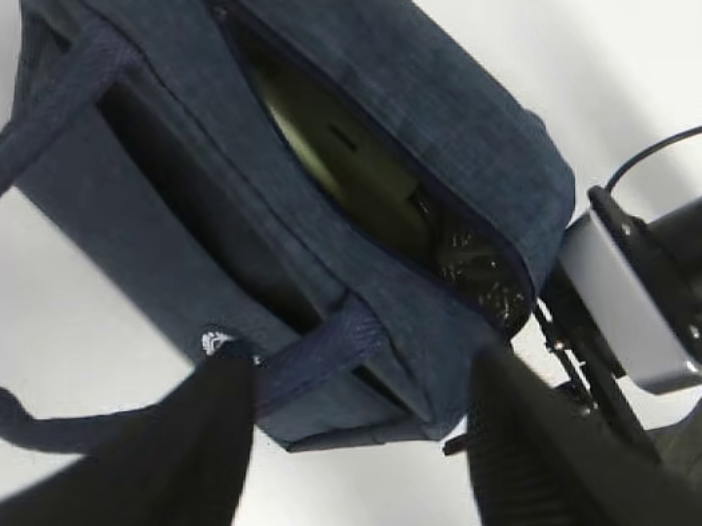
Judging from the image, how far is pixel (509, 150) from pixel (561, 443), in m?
~0.148 metres

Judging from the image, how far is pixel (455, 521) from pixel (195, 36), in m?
~0.357 metres

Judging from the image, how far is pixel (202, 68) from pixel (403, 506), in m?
~0.327 metres

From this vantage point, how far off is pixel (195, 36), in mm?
It's 197 millimetres away.

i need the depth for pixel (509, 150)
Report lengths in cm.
21.8 centimetres from the camera.

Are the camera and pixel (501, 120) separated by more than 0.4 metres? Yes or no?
No.

